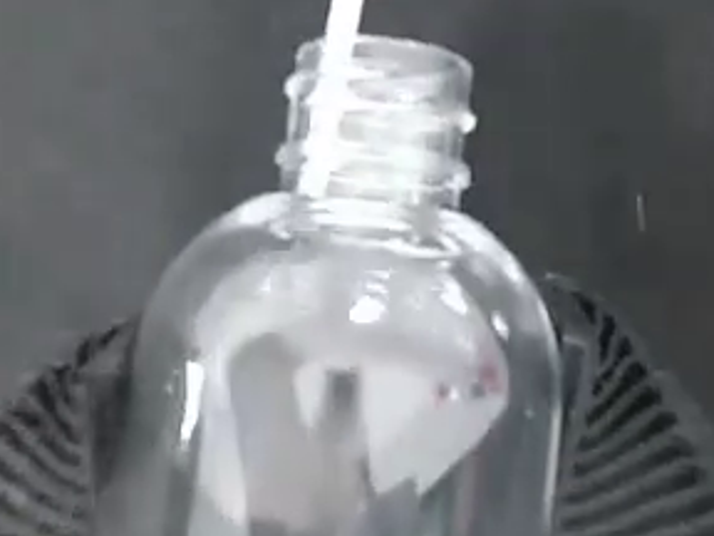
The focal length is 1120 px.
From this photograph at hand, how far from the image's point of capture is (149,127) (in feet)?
0.46

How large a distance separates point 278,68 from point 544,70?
0.03m

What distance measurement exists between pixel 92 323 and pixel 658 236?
0.230ft

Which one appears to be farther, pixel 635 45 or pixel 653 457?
pixel 635 45

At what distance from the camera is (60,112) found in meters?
0.14

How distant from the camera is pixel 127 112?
0.14 m

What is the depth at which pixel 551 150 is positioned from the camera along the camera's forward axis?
13.3 cm

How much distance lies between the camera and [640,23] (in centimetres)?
13.0

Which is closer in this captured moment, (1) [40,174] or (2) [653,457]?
(2) [653,457]

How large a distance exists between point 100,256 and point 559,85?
0.199 feet

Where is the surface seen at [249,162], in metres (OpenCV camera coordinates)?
(-0.013, -0.013, 0.138)

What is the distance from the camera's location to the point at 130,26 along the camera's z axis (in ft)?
0.45

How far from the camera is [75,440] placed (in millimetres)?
102

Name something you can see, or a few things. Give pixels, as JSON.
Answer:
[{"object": "clear plastic bottle", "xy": [340, 470]}]

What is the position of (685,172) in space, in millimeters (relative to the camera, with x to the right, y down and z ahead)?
(39, -11, 131)

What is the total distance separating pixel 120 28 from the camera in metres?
0.14
